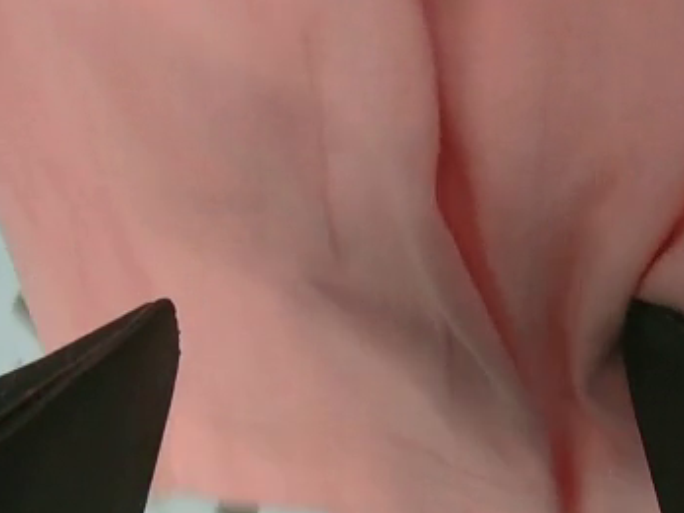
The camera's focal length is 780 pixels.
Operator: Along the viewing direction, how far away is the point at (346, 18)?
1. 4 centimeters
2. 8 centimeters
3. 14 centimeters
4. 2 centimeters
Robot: 3. 14 centimeters
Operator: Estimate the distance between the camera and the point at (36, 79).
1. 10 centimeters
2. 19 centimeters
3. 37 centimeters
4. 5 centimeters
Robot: 2. 19 centimeters
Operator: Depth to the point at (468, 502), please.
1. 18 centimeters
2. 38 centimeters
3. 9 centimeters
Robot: 1. 18 centimeters
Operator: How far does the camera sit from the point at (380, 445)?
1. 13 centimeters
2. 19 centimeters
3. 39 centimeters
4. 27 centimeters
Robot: 2. 19 centimeters
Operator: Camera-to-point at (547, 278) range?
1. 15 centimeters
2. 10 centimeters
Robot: 1. 15 centimeters
